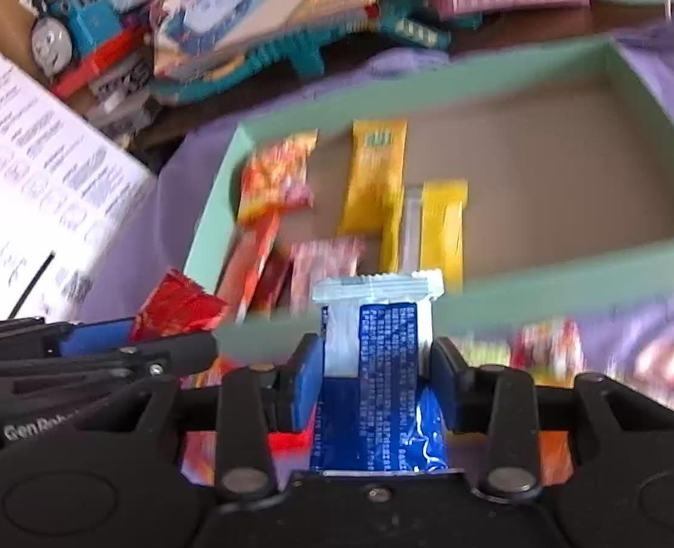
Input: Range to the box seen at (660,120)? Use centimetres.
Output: It's about 25.7 centimetres away.
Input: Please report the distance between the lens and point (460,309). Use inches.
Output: It's 10.0 inches away.
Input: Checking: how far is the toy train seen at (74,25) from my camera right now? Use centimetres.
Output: Estimated at 55.1 centimetres.
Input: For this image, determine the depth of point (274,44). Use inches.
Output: 20.7 inches or so.
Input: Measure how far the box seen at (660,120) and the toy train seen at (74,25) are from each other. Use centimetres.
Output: It comes to 78.1 centimetres.
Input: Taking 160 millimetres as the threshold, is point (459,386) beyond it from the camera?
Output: no
